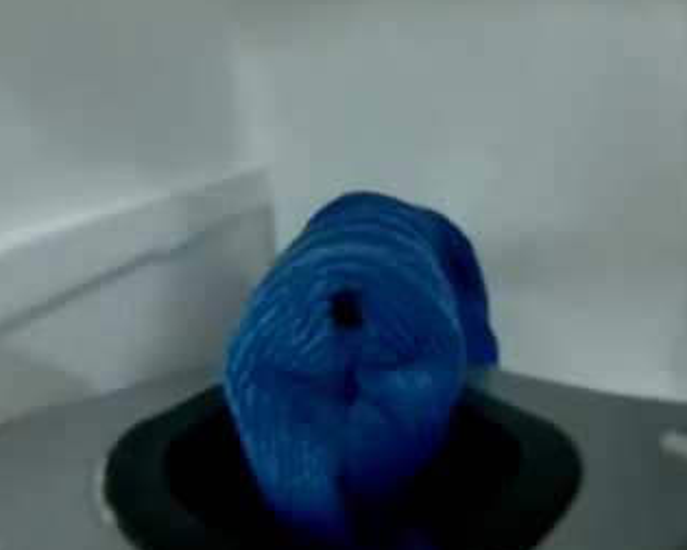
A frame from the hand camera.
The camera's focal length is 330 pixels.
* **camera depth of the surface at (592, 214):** 5 in
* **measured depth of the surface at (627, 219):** 5 in
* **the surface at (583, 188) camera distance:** 5 in
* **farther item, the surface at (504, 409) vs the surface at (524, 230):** The surface at (524, 230)
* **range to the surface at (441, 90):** 5 in
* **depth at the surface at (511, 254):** 5 in
